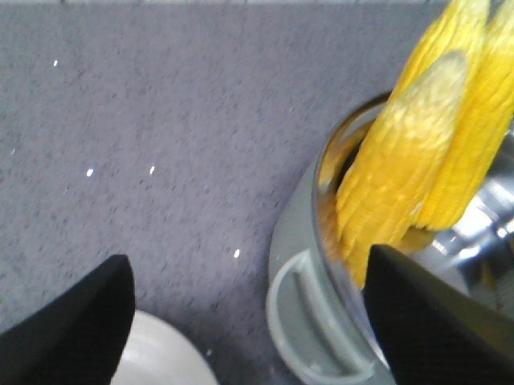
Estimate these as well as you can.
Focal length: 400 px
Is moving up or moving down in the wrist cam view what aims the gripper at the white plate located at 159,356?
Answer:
For the jaws to point directly at the white plate located at 159,356, the camera frame direction is down.
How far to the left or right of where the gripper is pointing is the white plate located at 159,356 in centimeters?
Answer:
The sideways correction needed to align the end effector with the white plate located at 159,356 is 6.1 cm left.
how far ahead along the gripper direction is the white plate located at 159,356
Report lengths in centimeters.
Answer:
To be level with the white plate located at 159,356, the gripper must still advance 12.0 cm.
